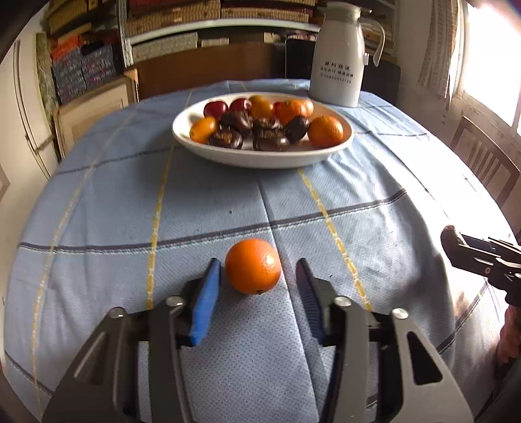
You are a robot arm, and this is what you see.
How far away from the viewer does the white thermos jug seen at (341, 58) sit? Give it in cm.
33.2 centimeters.

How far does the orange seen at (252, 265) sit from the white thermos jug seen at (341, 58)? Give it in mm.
494 millimeters.

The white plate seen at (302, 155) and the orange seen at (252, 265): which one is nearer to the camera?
The orange.

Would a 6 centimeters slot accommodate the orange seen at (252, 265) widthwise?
Yes.

